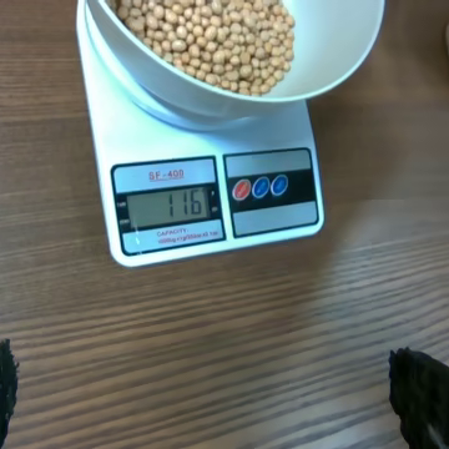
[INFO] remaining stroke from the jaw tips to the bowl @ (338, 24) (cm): 20.1
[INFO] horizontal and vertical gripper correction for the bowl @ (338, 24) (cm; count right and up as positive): 7.6, 7.4
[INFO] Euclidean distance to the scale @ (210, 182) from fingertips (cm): 17.9
